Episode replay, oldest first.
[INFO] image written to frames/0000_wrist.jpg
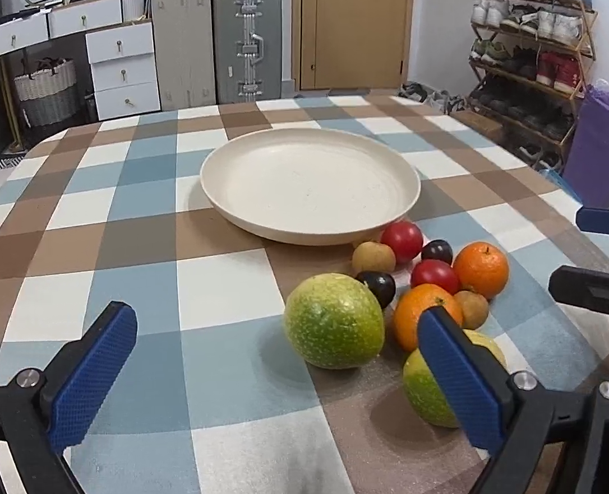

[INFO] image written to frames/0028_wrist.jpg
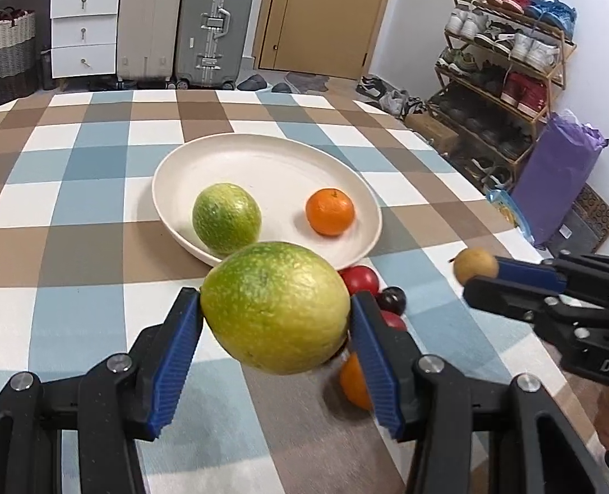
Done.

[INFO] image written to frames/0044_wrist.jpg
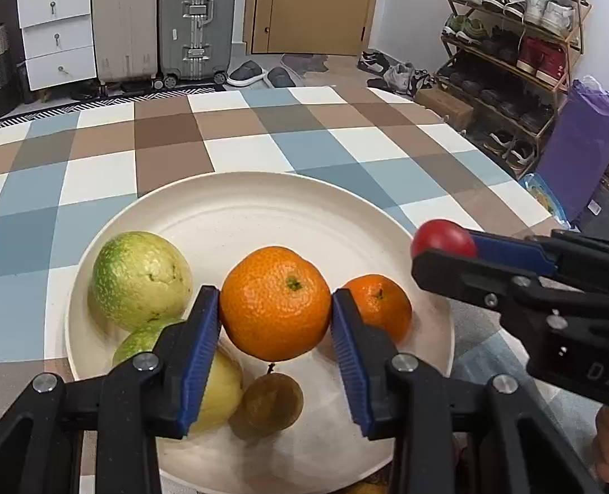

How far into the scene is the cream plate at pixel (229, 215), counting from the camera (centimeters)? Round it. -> 26 cm
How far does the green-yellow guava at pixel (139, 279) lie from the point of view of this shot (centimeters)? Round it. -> 16 cm
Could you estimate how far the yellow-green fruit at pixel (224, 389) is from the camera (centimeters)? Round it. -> 14 cm
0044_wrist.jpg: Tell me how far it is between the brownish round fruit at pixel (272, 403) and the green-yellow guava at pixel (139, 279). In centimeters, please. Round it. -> 9 cm
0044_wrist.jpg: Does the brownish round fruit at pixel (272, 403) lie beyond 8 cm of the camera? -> yep
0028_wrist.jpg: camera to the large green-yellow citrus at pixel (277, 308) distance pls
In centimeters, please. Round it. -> 10 cm
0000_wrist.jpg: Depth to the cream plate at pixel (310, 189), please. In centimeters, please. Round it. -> 37 cm
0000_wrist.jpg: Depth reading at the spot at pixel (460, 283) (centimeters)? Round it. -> 25 cm
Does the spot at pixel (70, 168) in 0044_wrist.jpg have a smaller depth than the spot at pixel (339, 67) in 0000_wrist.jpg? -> yep
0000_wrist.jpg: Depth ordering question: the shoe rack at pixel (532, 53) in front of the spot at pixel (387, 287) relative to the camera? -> nope
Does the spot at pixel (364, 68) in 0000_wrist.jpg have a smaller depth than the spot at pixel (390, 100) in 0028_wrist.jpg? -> nope
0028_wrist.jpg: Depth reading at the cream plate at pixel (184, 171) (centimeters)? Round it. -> 35 cm
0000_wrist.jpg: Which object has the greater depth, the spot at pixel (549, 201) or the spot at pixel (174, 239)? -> the spot at pixel (549, 201)
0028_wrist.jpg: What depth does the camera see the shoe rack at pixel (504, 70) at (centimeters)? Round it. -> 154 cm
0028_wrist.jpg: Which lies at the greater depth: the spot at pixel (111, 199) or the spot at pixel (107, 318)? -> the spot at pixel (111, 199)
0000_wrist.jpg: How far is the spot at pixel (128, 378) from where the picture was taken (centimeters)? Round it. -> 19 cm
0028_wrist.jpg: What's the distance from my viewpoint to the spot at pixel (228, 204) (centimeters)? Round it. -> 27 cm
